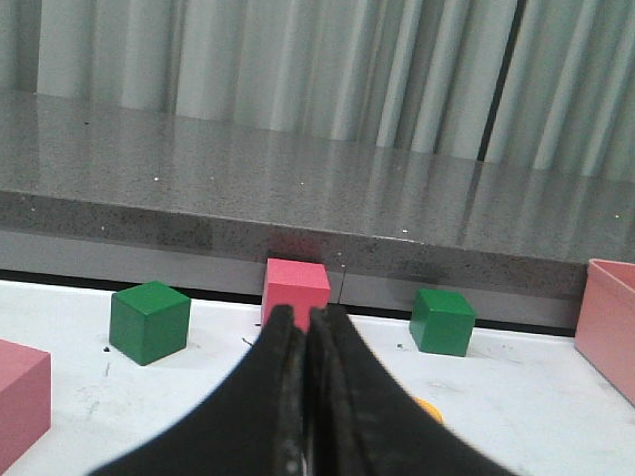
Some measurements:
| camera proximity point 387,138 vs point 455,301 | point 455,301 |
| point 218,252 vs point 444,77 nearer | point 218,252 |
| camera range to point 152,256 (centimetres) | 57.6 |
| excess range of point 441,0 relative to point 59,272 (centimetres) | 54.6 |
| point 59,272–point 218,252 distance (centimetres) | 16.8 |
